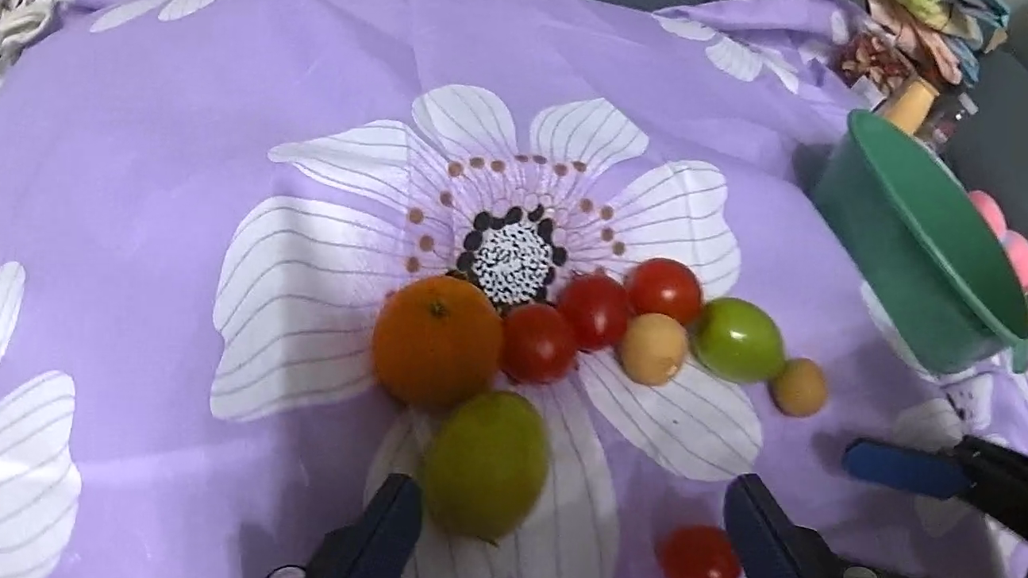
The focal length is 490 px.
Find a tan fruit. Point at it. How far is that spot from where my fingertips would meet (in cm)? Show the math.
Where the fingertips would meet: pixel (575, 477), depth ≈ 13.1 cm
Tan fruit: pixel (656, 344), depth ≈ 17.7 cm
Ahead = object depth - fingertip depth = 17.7 - 13.1 = 4.6 cm
Right of the fingertips ≈ 3.0 cm
Down from the fingertips ≈ -3.7 cm
Distance = √(ahead² + right² + down²) = √(4.6² + 3.0² + (-3.7)²) = 6.6 cm
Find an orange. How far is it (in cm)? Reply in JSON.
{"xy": [440, 333], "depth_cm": 13.8}
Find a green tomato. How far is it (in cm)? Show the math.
Location: (735, 337)
Edge pixels: (726, 380), (755, 305)
Size in the image = √((755 - 726)² + (380 - 305)²) = 80 px
Physical size ≈ 3.3 cm
Distance from the camera = focal length · physical size / size in the image = 490 · 3.3 / 80 = 20.2 cm
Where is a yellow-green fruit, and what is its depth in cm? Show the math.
Location: (483, 470)
Edge pixels: (435, 437), (539, 494)
Size in the image = √((539 - 435)² + (494 - 437)²) = 119 px
Physical size ≈ 3.3 cm
Distance from the camera = focal length · physical size / size in the image = 490 · 3.3 / 119 = 13.6 cm
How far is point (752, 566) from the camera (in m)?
0.093
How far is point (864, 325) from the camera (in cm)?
22.5
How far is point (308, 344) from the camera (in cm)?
12.7
